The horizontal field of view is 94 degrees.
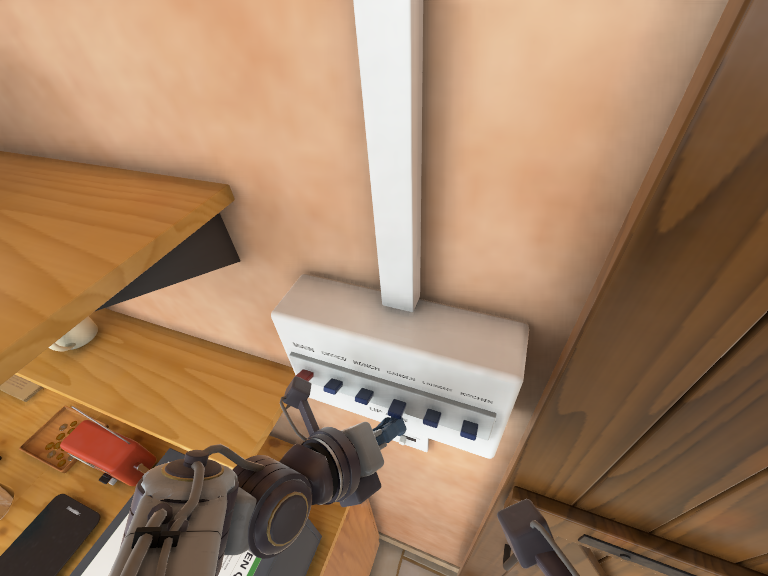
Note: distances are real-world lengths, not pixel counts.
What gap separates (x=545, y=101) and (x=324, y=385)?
0.413 metres

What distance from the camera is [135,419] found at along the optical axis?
652 millimetres

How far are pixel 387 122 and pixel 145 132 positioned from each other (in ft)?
1.065

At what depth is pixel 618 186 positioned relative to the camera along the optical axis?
0.278 metres

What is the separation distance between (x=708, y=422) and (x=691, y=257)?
19.7 cm

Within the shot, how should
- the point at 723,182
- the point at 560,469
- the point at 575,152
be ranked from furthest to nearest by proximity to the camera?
1. the point at 560,469
2. the point at 575,152
3. the point at 723,182

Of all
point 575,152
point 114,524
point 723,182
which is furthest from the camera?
point 114,524

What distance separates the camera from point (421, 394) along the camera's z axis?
42.2 cm

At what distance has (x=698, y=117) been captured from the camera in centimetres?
18.7

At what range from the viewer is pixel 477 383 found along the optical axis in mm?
375

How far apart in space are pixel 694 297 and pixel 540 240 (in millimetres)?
120

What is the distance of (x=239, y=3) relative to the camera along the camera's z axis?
288 mm

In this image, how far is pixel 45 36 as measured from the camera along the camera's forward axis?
0.381m

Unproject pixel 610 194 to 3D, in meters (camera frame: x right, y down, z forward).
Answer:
(0.180, -0.074, 0.284)

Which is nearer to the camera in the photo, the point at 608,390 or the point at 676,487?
the point at 608,390

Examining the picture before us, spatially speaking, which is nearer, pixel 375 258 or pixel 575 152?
pixel 575 152

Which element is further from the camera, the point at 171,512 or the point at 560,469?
the point at 560,469

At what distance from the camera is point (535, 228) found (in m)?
0.326

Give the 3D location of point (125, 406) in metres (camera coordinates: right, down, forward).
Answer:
(-0.487, 0.223, 0.672)

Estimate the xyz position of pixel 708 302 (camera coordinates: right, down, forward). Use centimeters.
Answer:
(23.0, 1.0, 25.3)

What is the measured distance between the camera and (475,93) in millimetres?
270

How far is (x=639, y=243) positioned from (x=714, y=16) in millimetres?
130

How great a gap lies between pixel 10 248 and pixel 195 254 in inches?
6.48
